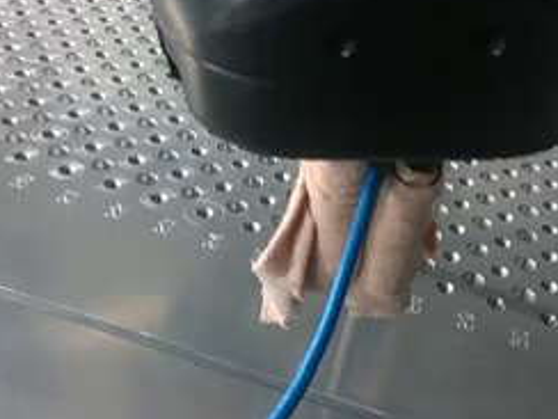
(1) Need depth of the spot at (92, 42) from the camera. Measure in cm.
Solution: 39.1
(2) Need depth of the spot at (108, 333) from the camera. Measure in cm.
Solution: 22.5
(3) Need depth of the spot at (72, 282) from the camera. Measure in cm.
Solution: 24.1
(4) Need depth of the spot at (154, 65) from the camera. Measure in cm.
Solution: 37.8
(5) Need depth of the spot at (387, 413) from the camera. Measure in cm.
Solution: 21.4
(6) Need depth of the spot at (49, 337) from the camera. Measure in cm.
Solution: 22.1
